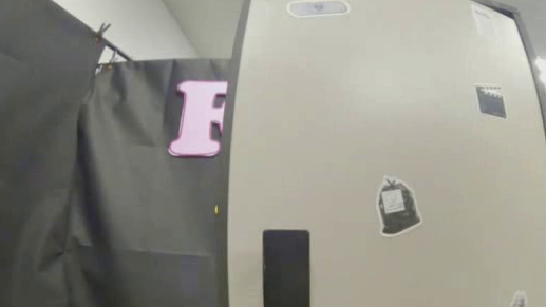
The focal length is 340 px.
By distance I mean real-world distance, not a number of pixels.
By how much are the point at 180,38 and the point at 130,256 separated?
2363 mm

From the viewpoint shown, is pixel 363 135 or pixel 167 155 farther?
pixel 167 155

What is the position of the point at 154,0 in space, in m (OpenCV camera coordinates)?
(-0.919, -1.314, 2.193)

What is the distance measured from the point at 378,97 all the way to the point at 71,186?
3.343ft

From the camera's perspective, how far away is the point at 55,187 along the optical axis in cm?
90.5

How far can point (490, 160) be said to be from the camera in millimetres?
325

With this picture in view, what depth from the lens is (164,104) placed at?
1175 millimetres

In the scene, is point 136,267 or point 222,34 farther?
point 222,34

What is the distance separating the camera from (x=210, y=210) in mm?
1028

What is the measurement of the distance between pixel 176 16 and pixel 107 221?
7.425 feet

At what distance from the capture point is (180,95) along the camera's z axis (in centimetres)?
119.5

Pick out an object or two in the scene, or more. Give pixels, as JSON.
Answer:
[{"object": "closed cabinet door", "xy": [386, 238]}]

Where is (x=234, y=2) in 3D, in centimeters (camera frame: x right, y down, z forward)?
(-33.9, -134.5, 240.8)

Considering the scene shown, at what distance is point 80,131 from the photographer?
105.1 centimetres

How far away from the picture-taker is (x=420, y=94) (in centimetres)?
34.3

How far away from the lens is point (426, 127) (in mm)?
331

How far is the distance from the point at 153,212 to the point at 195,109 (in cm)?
42.7

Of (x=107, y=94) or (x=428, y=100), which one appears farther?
(x=107, y=94)
